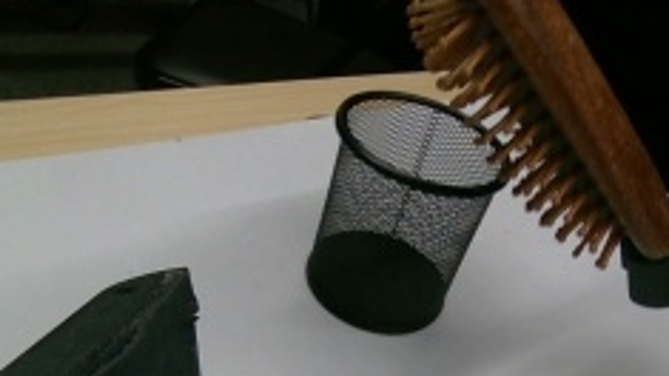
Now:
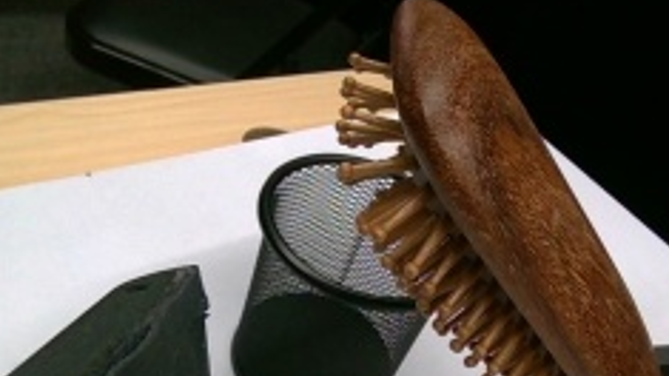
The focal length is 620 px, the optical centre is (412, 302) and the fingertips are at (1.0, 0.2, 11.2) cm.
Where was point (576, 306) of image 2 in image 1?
[592, 102]
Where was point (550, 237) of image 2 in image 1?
[569, 50]
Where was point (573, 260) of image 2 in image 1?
[587, 73]
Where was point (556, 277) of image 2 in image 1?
[576, 77]
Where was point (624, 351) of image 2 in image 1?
[634, 153]
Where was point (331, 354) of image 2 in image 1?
[392, 275]
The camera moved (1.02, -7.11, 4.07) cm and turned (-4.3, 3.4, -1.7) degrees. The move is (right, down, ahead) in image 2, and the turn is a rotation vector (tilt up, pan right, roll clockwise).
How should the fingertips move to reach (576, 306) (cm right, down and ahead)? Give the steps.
Same point in image 1: (592, 102)
Lens distortion: small
Without the rotation = (592, 102) rotated by (4.3, -3.4, 1.7) degrees = (564, 58)
Parallax in y = 58 - 306 = -248 px
Pixels from centre = 58 - 302 = -244 px
Depth = (focal length * move down - pixels from centre * move ahead) / parallax = (620 * (-7.11) - (-244) * 4.07) / (-248) = (-4408.2 - (-993.08)) / (-248) = -3415.12 / (-248) = 13.8 cm
Right of the camera = (x - centre x) * depth / focal length = (576 - 412) * 13.8 / 620 = 3.7 cm
Down from the camera = (y - centre y) * depth / focal length = (306 - 302) * 13.8 / 620 = 0.1 cm
Offset = (right, down, depth) - fingertips = (3.7, 0.1, 13.8) - (1.0, 0.2, 11.2) = (2.7, -0.1, 2.6) cm
Is that point where the fingertips would close? no
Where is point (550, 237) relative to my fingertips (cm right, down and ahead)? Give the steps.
Same point in image 1: (569, 50)
Lens distortion: small
Without the rotation = (569, 50) rotated by (4.3, -3.4, 1.7) degrees = (543, 2)
Parallax in y = 2 - 237 = -235 px
Pixels from centre = 2 - 302 = -300 px
Depth = (focal length * move down - pixels from centre * move ahead) / parallax = (620 * (-7.11) - (-300) * 4.07) / (-235) = (-4408.2 - (-1221)) / (-235) = -3187.2 / (-235) = 13.6 cm
Right of the camera = (x - centre x) * depth / focal length = (550 - 412) * 13.6 / 620 = 3.0 cm
Down from the camera = (y - centre y) * depth / focal length = (237 - 302) * 13.6 / 620 = -1.4 cm
Offset = (right, down, depth) - fingertips = (3.0, -1.4, 13.6) - (1.0, 0.2, 11.2) = (2.0, -1.6, 2.4) cm
Is that point where the fingertips would close? no
